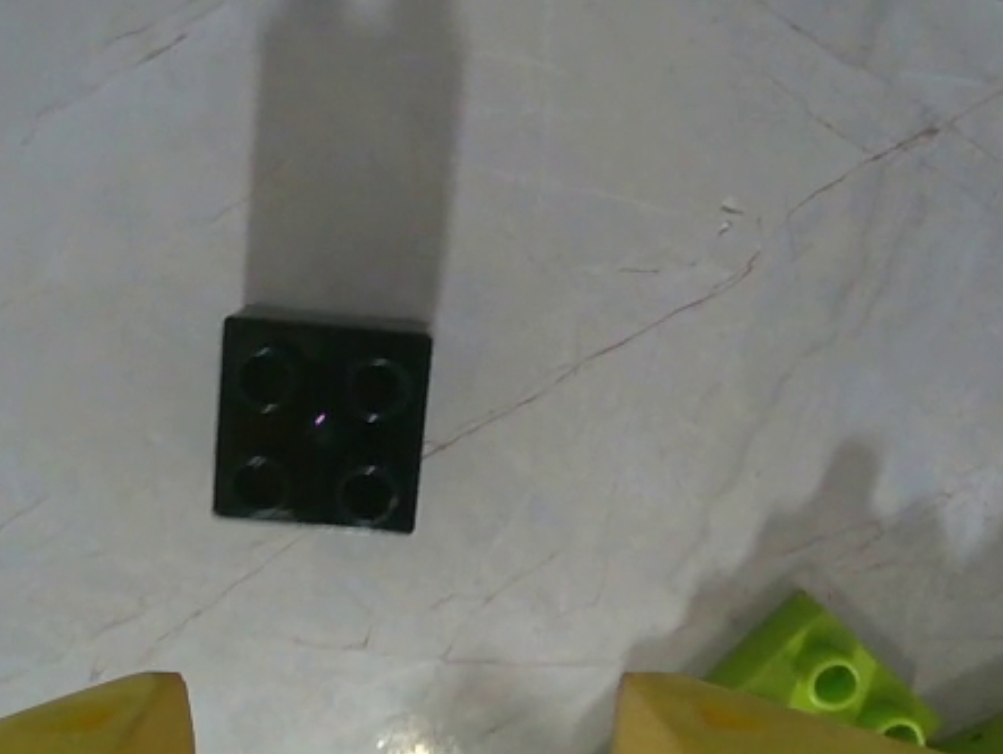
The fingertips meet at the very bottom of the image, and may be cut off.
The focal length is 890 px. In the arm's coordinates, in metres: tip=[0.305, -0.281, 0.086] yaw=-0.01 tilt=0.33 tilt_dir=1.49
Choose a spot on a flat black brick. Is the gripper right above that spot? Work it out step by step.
Flat black brick: pixel (325, 421)
Going straight down, the gripper lands at: (387, 538)
Error right in the image ≈ -0.009 m
Error up in the image ≈ 0.025 m
Image right, in the arm's axes = (cos(yaw), sin(yaw)) = (cos(-0.01), sin(-0.01)) = (1.000, -0.010)
Image up, in the arm's axes = (-sin(yaw), cos(yaw)) = (0.010, 1.000)
Move = error right × image right + error up × image up = -0.009 × (1.000, -0.010) + 0.025 × (0.010, 1.000) = (-0.009, 0.025) m
Goal = tip + move = (0.305, -0.281) + (-0.009, 0.025) = (0.296, -0.256) m
Distance to move = √((-0.009)² + 0.025²) = 0.027 m
Lined up (within 0.02 m)? 0.027 ≥ 0.02, so no
